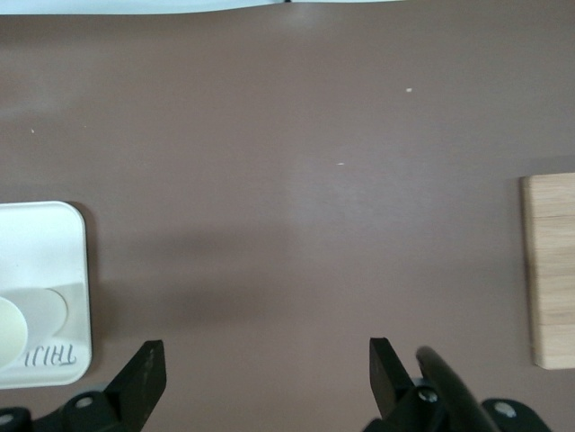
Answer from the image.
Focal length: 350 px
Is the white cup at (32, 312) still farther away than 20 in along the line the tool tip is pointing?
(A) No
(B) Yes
A
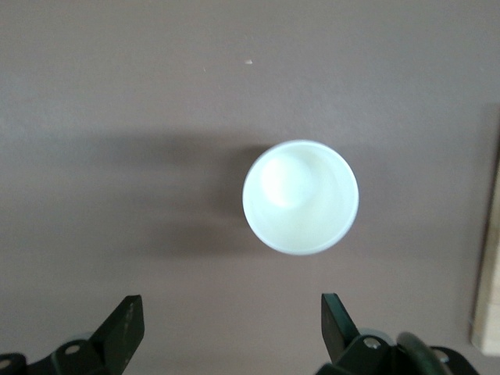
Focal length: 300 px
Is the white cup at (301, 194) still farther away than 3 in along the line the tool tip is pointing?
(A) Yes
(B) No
A
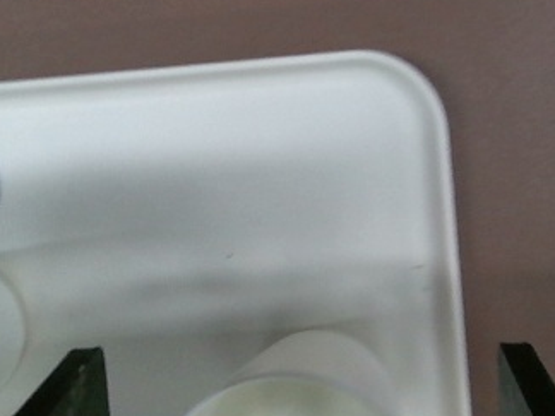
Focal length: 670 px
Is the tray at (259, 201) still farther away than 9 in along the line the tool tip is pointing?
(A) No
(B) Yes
A
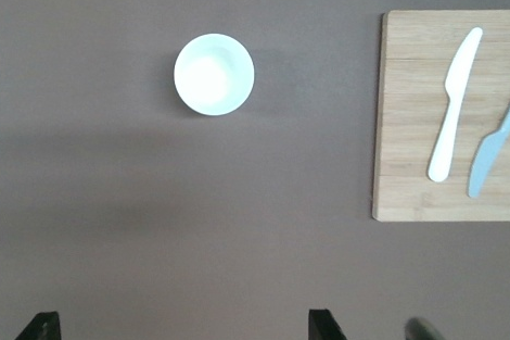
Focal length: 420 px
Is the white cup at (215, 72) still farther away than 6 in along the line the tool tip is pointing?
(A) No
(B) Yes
B
